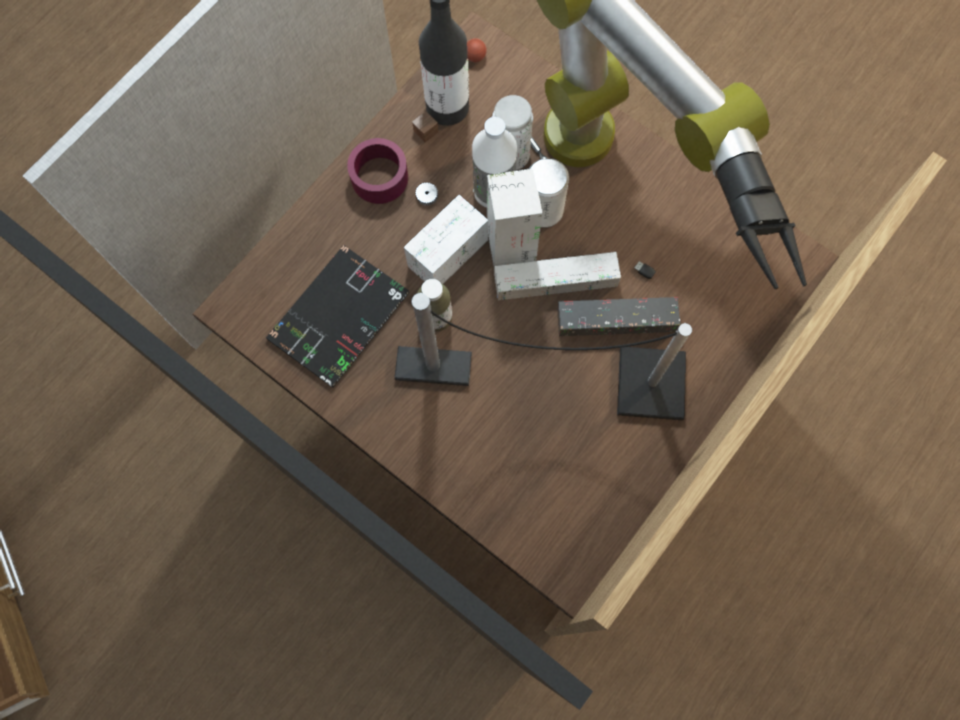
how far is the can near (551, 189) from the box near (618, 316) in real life 23cm
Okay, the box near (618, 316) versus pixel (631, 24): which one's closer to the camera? pixel (631, 24)
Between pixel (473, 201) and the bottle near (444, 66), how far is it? 23cm
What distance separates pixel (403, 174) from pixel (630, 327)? 45cm
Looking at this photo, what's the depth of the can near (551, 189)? 148cm
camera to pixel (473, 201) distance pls 161cm
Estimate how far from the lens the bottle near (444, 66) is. 148cm
